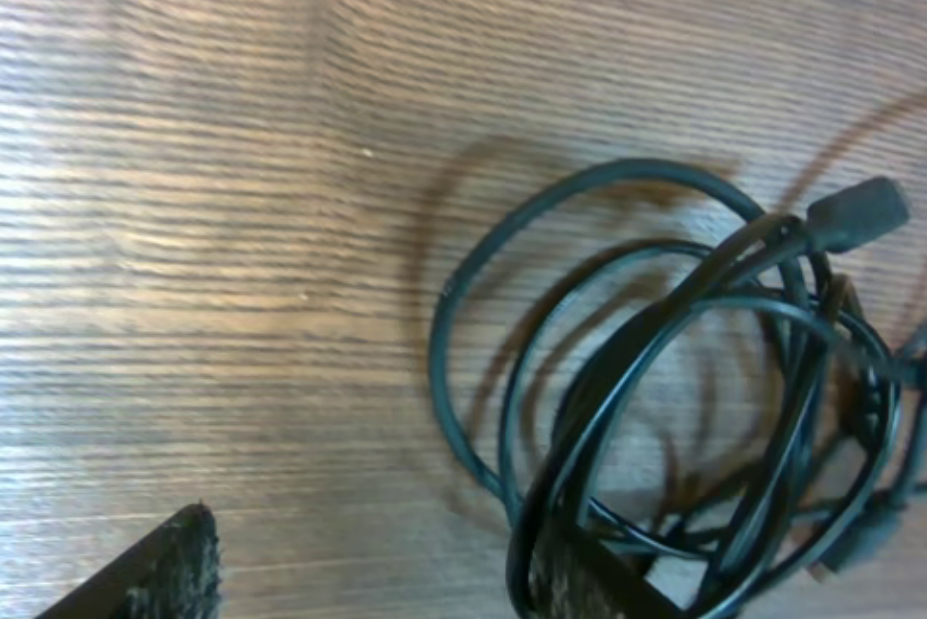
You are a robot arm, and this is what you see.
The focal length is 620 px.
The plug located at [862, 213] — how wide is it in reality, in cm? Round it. 1 centimeter.
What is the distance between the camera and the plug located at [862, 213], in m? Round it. 0.13 meters.
